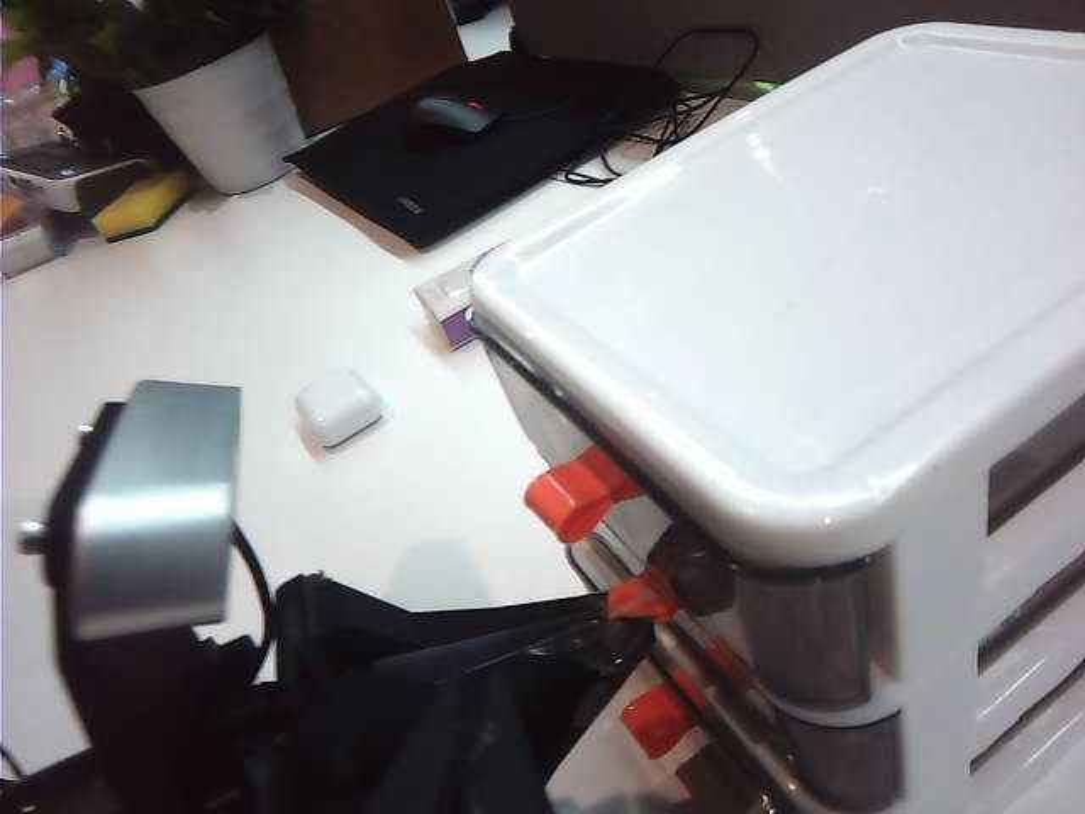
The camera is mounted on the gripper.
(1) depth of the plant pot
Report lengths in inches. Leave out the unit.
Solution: 33.0
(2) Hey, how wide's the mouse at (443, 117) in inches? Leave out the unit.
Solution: 1.7
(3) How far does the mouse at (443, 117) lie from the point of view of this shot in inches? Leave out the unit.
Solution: 28.4
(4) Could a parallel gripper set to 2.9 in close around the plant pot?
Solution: No.
